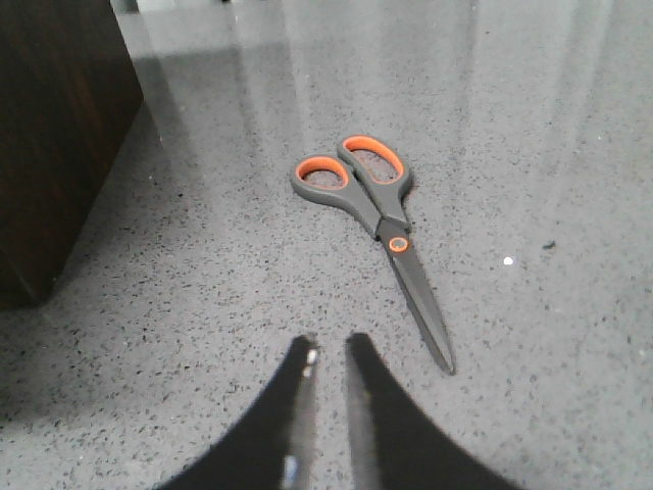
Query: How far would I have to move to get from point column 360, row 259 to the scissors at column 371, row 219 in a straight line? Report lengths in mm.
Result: about 28 millimeters
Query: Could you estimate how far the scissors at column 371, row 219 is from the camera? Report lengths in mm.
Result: about 306 millimeters
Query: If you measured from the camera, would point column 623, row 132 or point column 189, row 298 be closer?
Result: point column 189, row 298
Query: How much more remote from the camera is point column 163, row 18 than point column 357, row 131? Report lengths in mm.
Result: about 235 millimeters
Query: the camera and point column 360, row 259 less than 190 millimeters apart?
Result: no
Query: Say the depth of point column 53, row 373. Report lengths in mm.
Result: about 252 millimeters
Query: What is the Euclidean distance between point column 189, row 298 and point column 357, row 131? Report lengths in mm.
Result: about 196 millimeters
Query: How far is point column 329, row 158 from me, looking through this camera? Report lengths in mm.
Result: about 355 millimeters
